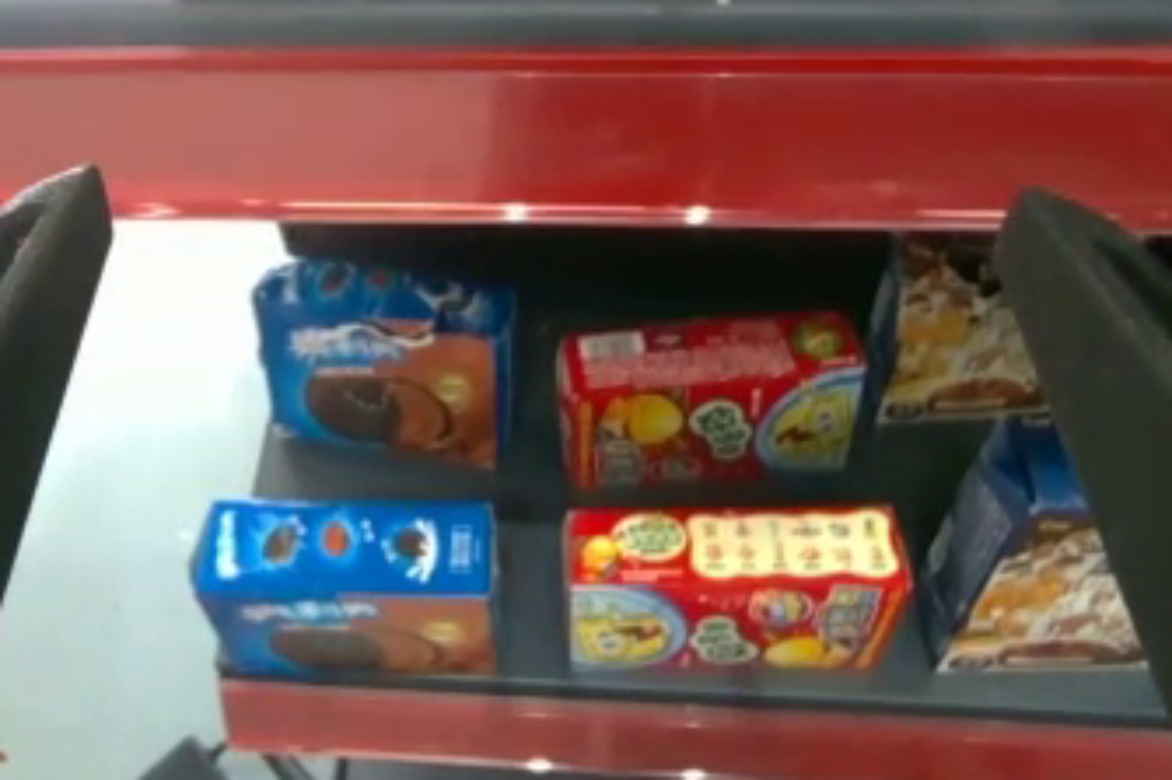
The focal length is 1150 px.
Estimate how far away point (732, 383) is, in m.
0.561
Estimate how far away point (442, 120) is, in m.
0.259
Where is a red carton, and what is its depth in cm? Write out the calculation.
Location: (708, 585)
Edge pixels: (572, 587), (911, 587)
Span in pixels = 911 - 572 = 339 px
Physical span ≈ 14.8 cm
Depth = focal length × physical span / span in pixels = 1150 × 14.8 / 339 = 50.2 cm
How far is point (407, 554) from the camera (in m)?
0.509
